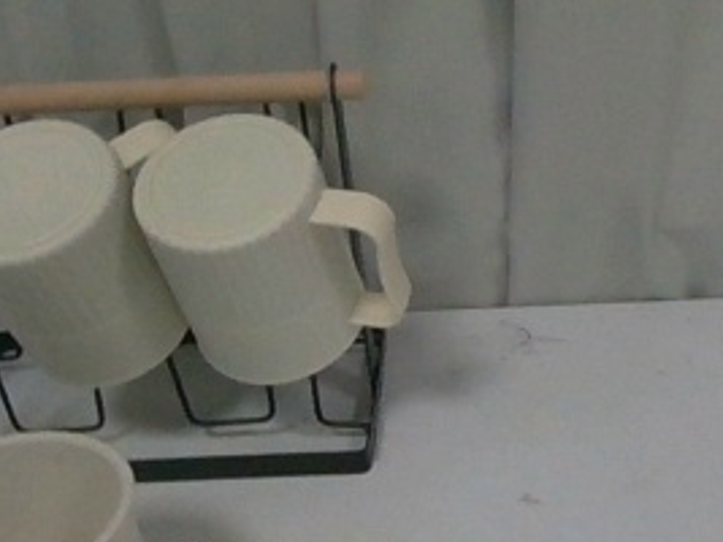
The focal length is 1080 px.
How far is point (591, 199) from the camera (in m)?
0.60
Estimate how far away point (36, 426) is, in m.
0.54
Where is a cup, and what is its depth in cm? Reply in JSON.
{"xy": [33, 204], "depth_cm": 42.2}
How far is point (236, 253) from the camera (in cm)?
41.9
